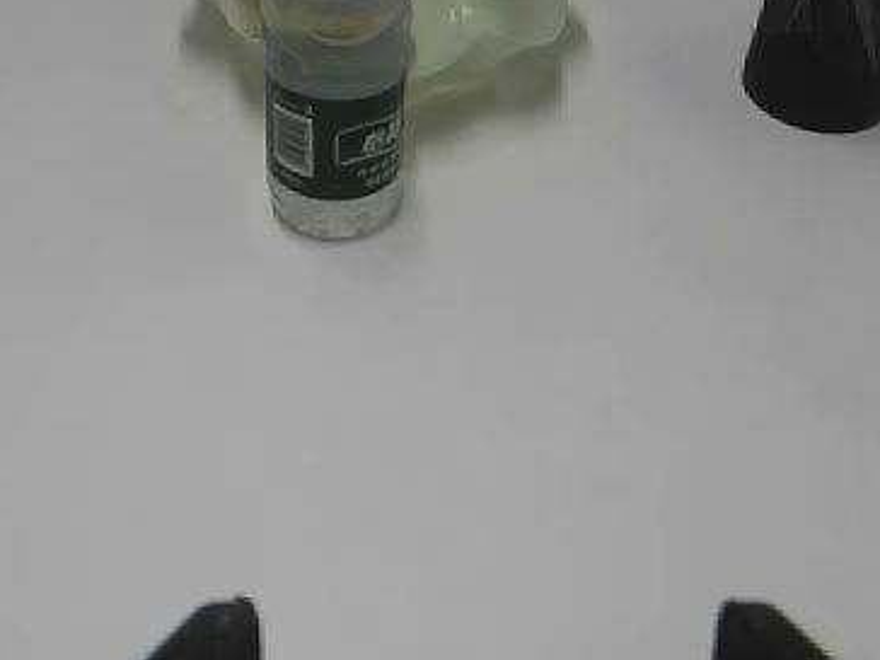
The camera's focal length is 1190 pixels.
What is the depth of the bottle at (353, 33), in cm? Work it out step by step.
Actual size ~ 5.7 cm
Endpoints: (265, 37), (410, 31)
Size in the image = sqrt((410 - 265)**2 + (37 - 31)**2) = 145 px
Distance = focal length * actual size / size in the image = 1190 * 5.7 / 145 = 46.8 cm
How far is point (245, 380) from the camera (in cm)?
46.5
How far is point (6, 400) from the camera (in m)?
0.450
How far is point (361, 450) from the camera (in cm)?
44.7
